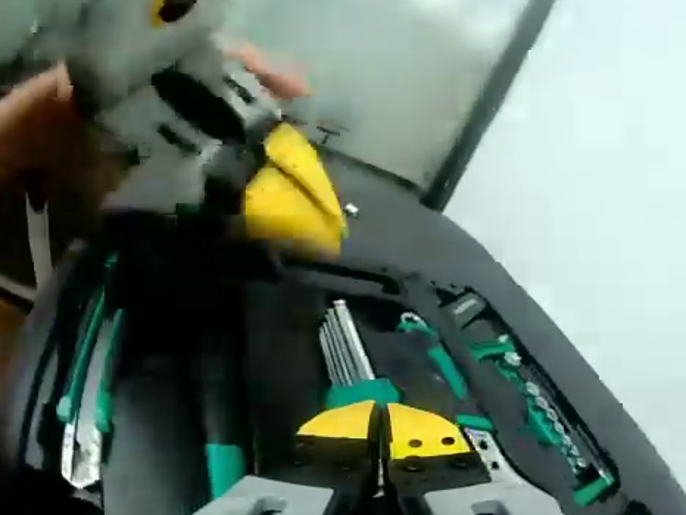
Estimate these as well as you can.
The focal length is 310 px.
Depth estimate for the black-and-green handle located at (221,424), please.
About 10.9 centimetres
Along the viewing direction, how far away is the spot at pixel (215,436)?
About 10.3 centimetres
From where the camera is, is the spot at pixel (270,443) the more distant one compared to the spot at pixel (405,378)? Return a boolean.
False
